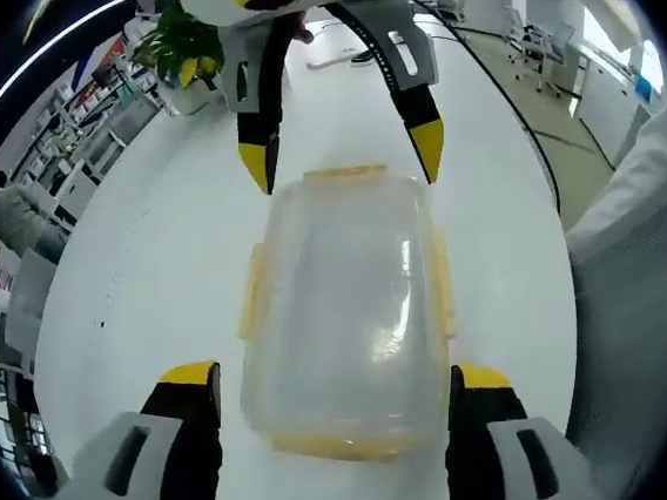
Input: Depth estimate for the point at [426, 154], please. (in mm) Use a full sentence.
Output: Seen from the camera, the point at [426, 154] lies at a depth of 134 millimetres.
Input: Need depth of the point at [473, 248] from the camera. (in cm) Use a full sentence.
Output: Measured from the camera, the point at [473, 248] is 19.4 centimetres away.
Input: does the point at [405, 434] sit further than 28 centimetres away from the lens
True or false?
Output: False
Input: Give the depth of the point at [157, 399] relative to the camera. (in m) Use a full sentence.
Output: The distance between the lens and the point at [157, 399] is 0.061 metres.
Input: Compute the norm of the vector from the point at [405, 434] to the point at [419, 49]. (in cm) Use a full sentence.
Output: distance from the point at [405, 434] to the point at [419, 49] is roughly 24.0 centimetres
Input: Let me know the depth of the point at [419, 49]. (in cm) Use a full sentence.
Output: The distance from the camera to the point at [419, 49] is 9.2 centimetres.
